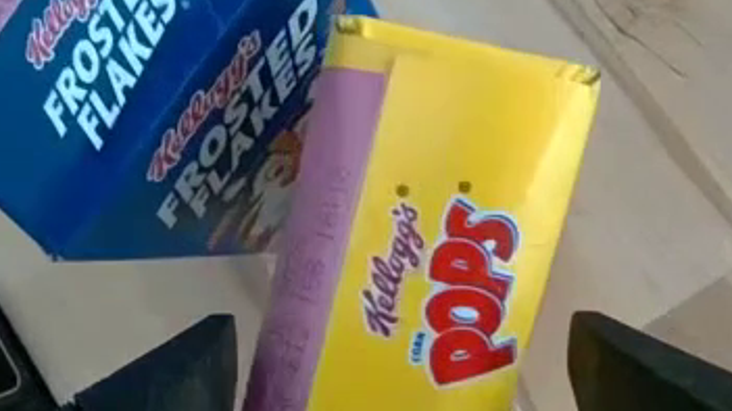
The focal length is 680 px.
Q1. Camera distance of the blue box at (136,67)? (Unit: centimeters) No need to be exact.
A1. 10 cm

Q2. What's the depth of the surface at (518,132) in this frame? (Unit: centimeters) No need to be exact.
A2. 9 cm

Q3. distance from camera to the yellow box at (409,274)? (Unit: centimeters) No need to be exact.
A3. 9 cm

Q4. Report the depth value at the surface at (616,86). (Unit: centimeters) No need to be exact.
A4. 21 cm

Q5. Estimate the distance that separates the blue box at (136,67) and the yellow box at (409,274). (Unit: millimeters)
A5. 53 mm

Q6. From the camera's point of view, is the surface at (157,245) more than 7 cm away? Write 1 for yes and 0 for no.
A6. 1

